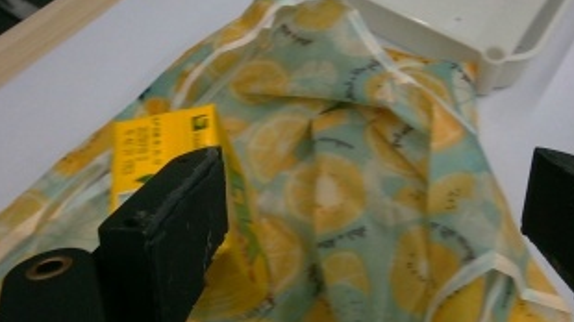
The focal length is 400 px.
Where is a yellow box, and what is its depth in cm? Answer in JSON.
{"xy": [156, 148], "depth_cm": 15.2}
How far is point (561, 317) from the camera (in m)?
0.208
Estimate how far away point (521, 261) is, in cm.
20.9
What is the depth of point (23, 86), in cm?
31.7
